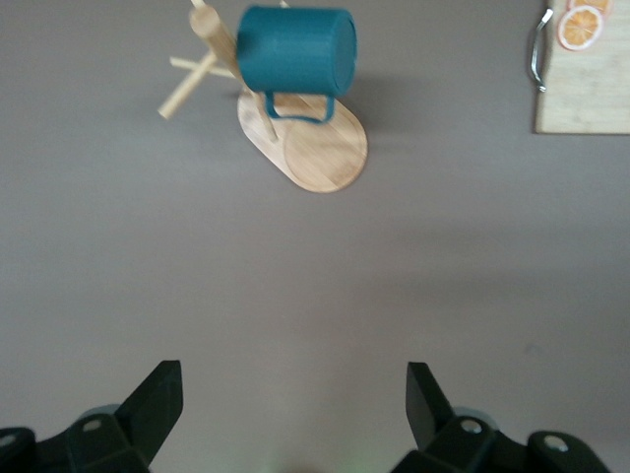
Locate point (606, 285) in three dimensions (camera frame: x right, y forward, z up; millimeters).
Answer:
(472, 618, -73)

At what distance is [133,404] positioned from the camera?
11.7 centimetres

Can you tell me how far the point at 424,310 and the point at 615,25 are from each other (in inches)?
19.75

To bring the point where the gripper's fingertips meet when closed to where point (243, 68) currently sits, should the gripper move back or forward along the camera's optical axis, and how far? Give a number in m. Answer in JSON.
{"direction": "forward", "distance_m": 0.206}

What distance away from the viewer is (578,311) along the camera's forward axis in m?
0.626

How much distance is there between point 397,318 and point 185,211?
1.286ft

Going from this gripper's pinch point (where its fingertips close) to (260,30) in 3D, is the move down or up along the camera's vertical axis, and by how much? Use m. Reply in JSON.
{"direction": "up", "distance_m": 0.257}

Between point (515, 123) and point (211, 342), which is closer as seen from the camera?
point (515, 123)

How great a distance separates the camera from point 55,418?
68.5 cm

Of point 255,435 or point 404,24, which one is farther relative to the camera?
point 255,435

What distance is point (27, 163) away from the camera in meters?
0.619

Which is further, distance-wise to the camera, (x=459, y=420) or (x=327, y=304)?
(x=327, y=304)

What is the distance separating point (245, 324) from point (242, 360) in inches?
2.55

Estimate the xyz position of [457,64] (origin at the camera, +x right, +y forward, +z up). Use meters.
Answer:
(0.212, 0.576, 0.268)

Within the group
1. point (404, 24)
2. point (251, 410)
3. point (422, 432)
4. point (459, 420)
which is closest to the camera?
point (459, 420)

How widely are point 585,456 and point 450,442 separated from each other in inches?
1.23

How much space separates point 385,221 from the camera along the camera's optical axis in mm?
615

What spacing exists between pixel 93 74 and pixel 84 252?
0.288 m

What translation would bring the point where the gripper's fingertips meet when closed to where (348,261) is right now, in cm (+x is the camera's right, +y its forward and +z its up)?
(6.1, 46.2, 2.8)

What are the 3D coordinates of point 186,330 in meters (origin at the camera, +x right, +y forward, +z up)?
(-0.226, 0.653, -0.154)

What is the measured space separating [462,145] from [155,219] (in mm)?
508

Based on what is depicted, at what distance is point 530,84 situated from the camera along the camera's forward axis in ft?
1.893

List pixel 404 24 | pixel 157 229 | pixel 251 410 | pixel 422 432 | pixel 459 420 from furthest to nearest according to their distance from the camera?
pixel 251 410 → pixel 157 229 → pixel 404 24 → pixel 422 432 → pixel 459 420

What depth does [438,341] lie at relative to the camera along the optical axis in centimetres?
64.1

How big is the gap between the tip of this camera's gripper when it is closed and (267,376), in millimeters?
532

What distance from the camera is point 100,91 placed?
599 mm

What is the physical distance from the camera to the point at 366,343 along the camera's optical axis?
64.6 centimetres
